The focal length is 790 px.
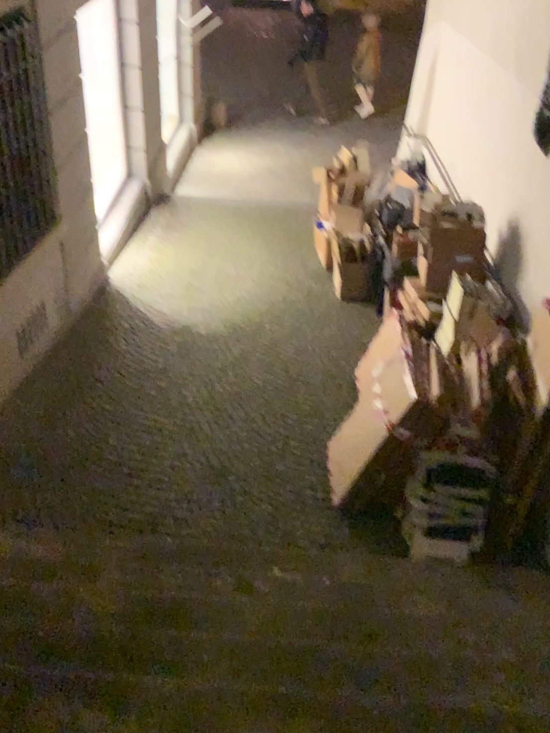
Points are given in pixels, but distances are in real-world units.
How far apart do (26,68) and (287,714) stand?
380 cm

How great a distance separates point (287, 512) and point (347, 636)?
1.43 meters

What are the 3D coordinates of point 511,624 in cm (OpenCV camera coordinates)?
(102, 111, 340)

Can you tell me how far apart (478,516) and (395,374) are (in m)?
0.96

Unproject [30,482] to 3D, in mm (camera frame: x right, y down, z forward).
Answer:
(-1430, 680, 4674)

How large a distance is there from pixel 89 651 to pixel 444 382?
236 centimetres

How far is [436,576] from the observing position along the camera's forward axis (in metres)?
3.99

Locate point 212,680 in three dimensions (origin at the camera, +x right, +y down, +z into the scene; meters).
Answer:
(-0.21, 1.08, 2.74)

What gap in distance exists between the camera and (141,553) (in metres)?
3.92

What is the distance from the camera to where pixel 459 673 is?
291 cm

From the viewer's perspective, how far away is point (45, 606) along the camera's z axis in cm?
322

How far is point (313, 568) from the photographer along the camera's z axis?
3937 mm

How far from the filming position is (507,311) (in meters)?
4.83

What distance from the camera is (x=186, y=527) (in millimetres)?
4287

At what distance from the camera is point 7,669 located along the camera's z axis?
9.04ft

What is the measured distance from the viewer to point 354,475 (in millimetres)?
4416
